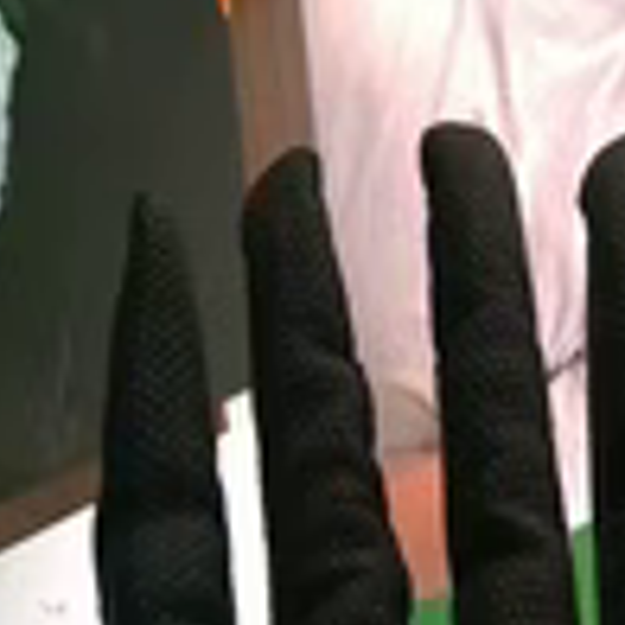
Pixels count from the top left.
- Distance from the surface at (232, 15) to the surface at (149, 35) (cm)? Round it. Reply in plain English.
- I get 9 centimetres.
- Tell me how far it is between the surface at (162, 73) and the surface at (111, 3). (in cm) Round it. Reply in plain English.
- About 3 centimetres apart.
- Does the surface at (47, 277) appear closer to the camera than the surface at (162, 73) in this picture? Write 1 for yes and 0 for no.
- 1
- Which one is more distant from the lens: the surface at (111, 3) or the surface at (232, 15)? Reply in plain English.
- the surface at (232, 15)
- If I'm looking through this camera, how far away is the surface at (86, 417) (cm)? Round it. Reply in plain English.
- The depth is 25 centimetres.
